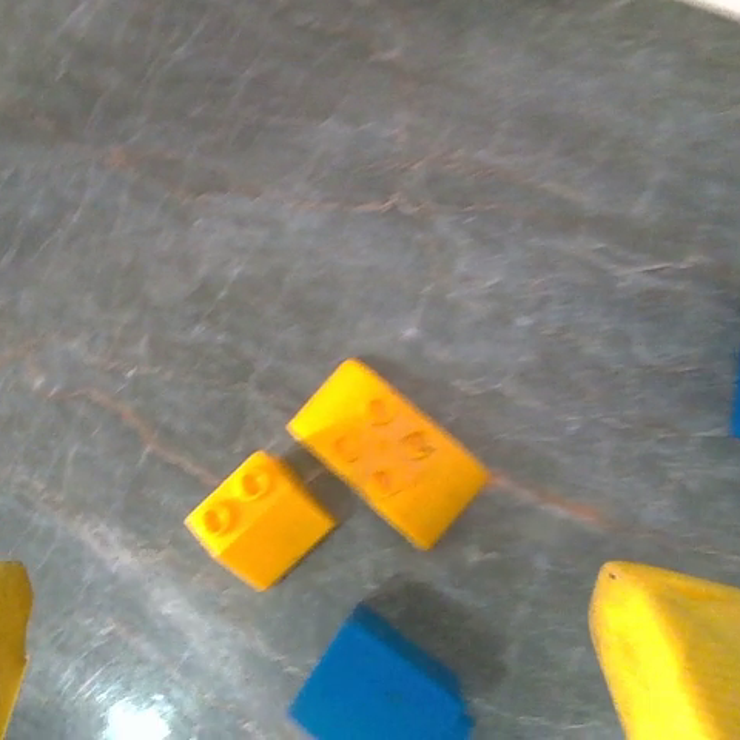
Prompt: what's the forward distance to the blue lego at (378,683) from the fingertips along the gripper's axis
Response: approximately 0.043 m

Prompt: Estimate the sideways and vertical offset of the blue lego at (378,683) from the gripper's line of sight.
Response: right 0.019 m and down 0.080 m

